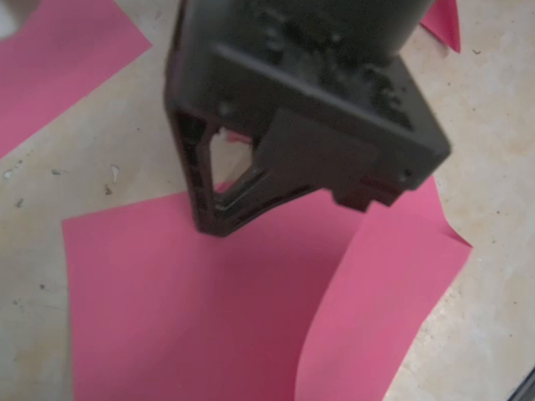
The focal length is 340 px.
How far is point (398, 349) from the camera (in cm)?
16.5
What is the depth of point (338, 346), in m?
0.154
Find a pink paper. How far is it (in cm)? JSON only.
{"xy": [193, 311], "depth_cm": 15.2}
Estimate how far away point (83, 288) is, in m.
0.151
